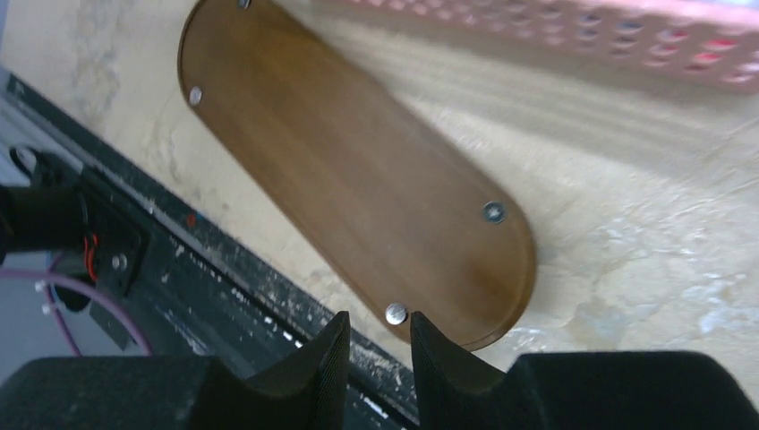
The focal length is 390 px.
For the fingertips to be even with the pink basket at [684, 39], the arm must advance 54 mm.
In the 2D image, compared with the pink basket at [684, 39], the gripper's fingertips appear lower.
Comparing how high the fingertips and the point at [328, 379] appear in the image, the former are higher.
